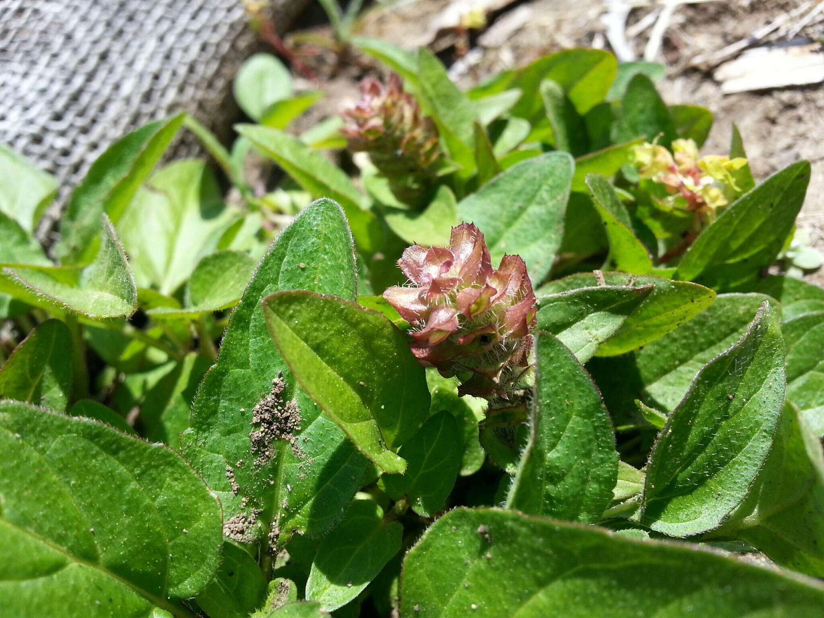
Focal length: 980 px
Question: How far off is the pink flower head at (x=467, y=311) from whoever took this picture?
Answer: Depth: 10.6 cm.

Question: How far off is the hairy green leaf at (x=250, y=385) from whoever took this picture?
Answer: Depth: 11.8 cm.

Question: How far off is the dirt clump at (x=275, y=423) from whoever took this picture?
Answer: Depth: 11.8 cm.

